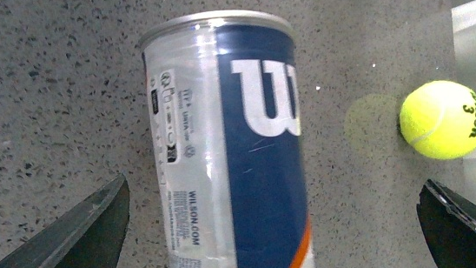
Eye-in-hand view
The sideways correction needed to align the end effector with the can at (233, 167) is 1.1 cm to the left.
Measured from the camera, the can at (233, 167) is 11.7 cm away.
